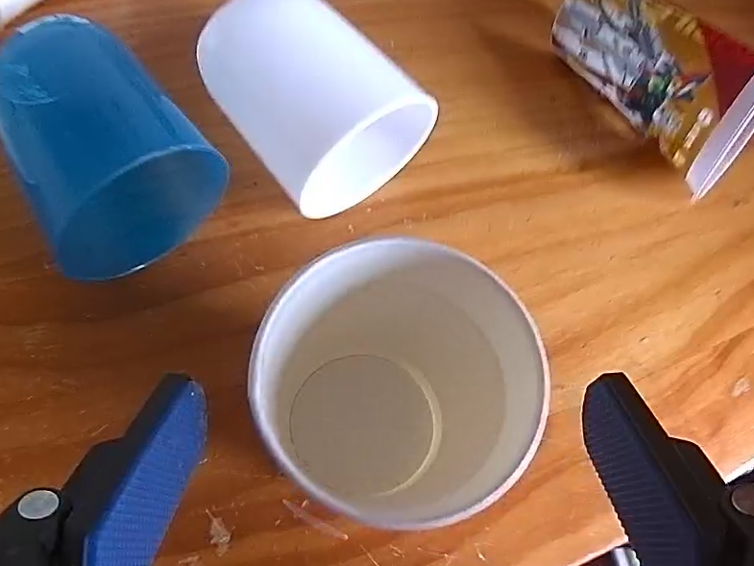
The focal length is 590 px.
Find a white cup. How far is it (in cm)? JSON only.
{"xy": [315, 112], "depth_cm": 20.2}
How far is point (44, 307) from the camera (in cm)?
20.1
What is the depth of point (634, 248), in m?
0.263
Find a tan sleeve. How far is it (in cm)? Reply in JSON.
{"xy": [399, 383], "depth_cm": 21.0}
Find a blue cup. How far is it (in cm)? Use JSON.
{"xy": [99, 146], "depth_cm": 17.2}
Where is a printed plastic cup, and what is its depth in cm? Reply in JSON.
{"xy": [670, 74], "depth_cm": 24.3}
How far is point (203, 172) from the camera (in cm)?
19.9
